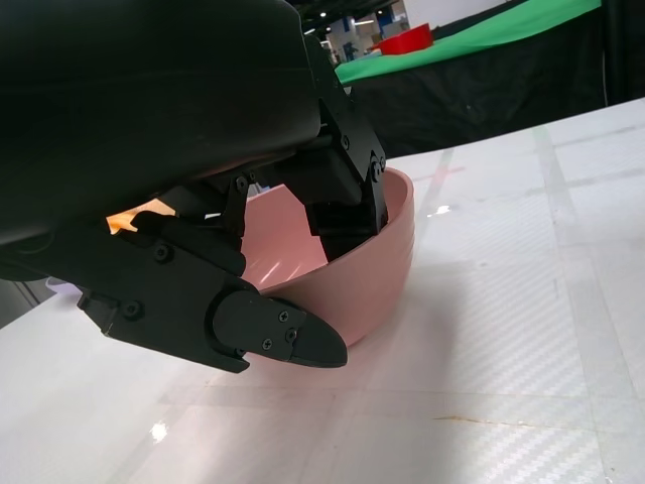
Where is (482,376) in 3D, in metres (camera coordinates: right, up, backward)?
(0.056, -0.049, -0.144)

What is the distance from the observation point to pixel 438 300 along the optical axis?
7.77 inches

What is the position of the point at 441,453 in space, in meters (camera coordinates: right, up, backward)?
(0.035, -0.065, -0.123)

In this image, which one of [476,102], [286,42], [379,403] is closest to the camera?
[286,42]

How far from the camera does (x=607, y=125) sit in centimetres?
33.3

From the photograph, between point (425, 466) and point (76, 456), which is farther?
point (76, 456)

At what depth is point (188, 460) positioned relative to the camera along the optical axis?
0.525ft

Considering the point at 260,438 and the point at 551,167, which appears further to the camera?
the point at 551,167

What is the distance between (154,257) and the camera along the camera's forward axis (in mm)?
85

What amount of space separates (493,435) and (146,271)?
0.111 metres

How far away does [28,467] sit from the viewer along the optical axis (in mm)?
198

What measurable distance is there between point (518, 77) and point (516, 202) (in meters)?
0.418

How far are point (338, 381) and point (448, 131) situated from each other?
1.925 ft

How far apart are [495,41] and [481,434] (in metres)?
0.618

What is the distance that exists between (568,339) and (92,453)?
0.704 ft

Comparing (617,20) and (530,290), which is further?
(617,20)

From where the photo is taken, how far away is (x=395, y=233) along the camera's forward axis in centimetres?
14.5

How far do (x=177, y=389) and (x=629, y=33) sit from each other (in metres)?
0.660

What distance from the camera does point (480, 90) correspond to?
2.031 ft

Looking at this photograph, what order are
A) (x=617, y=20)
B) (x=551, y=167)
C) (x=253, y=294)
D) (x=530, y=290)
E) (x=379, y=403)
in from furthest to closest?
1. (x=617, y=20)
2. (x=551, y=167)
3. (x=530, y=290)
4. (x=379, y=403)
5. (x=253, y=294)

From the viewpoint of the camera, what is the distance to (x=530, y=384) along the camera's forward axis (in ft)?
0.439

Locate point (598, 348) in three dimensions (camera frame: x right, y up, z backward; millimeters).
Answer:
(93, -37, -137)

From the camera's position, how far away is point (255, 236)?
9.34 inches
